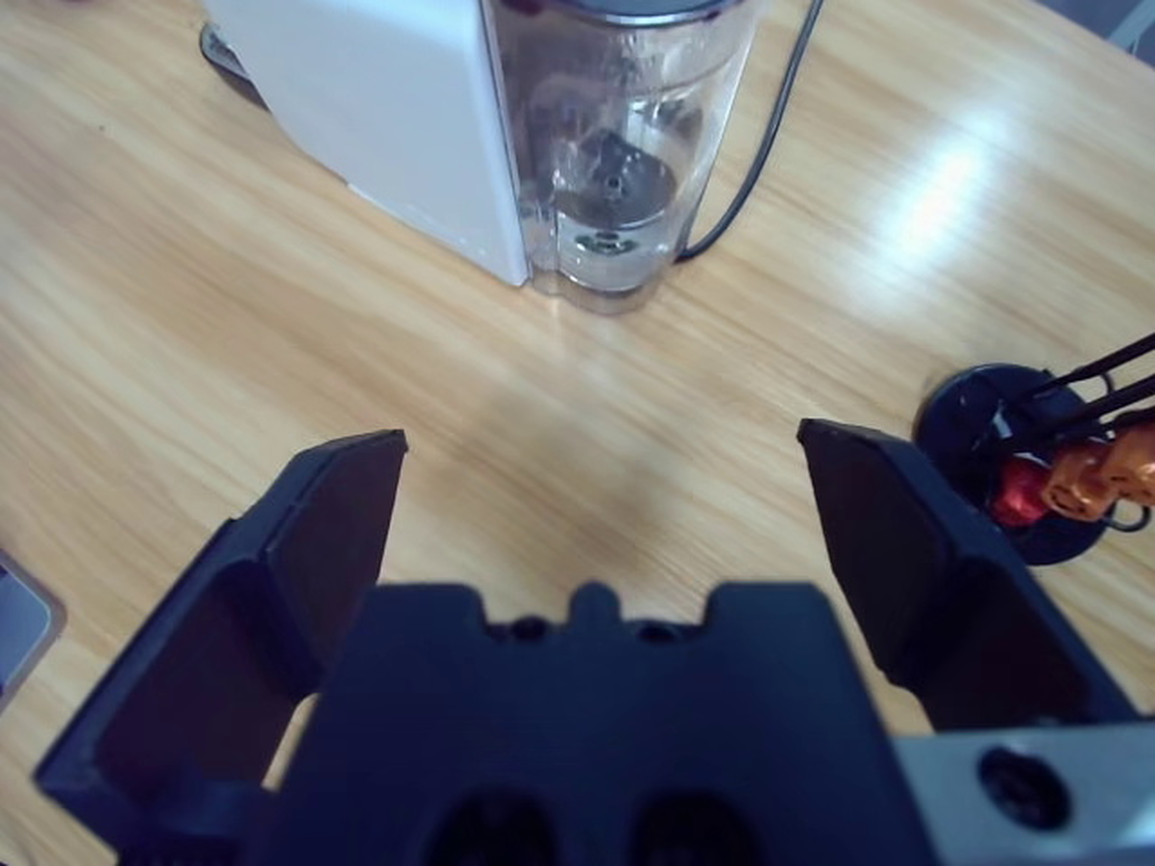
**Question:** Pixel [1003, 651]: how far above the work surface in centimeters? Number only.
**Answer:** 20.8

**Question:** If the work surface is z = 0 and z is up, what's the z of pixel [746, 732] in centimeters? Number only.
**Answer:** 23.2

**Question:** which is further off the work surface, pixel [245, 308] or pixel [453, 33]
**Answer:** pixel [453, 33]

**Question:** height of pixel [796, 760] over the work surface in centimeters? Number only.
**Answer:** 23.4

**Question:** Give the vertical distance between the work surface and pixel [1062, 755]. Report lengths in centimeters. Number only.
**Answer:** 23.0

